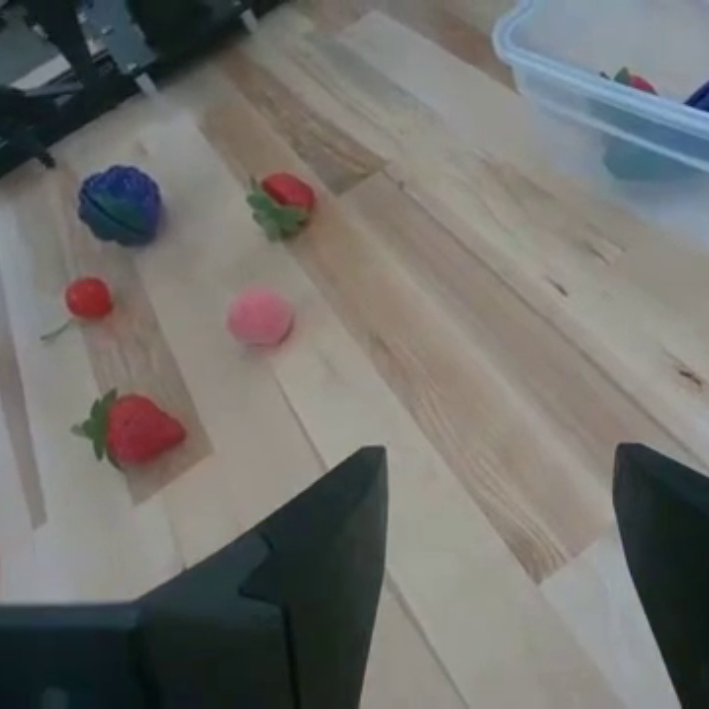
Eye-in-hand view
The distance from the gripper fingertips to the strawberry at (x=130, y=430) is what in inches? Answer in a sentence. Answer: Measured at the fingertips, my distance to the strawberry at (x=130, y=430) is 10 inches.
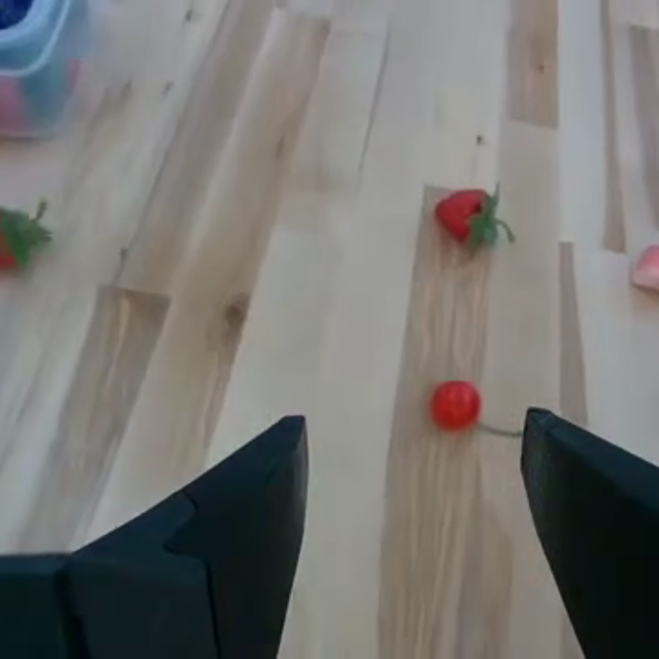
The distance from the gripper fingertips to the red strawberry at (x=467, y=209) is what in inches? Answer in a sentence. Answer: Measured at the fingertips, my distance to the red strawberry at (x=467, y=209) is 10 inches.
